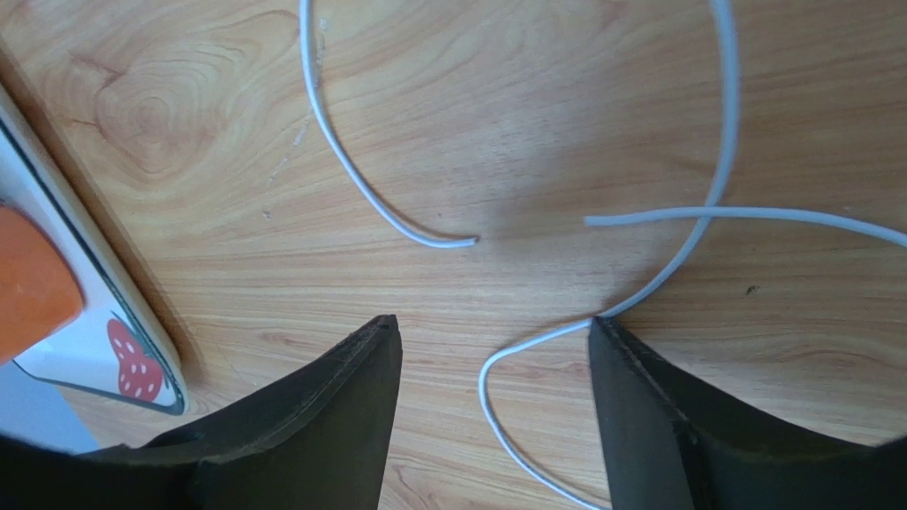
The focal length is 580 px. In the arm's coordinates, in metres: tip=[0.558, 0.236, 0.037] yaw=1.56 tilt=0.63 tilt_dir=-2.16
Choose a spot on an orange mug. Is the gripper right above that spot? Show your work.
Orange mug: at (9, 296)
Going straight down, the gripper lands at: (523, 297)
Gap right in the picture ≈ -0.309 m
Gap up in the picture ≈ -0.087 m
Picture right, in the arm's axes = (cos(yaw), sin(yaw)) = (cos(1.56), sin(1.56)) = (0.011, 1.000)
Picture up, in the arm's axes = (-sin(yaw), cos(yaw)) = (-1.000, 0.011)
Move = gap right × picture right + gap up × picture up = -0.309 × (0.011, 1.000) + (-0.087) × (-1.000, 0.011) = (0.084, -0.310) m
New position = tip + move = (0.558, 0.236) + (0.084, -0.310) = (0.642, -0.074) m
Length of the move = √(0.084² + (-0.310)²) = 0.321 m
Lined up (within 0.02 m)? 0.321 ≥ 0.02, so no
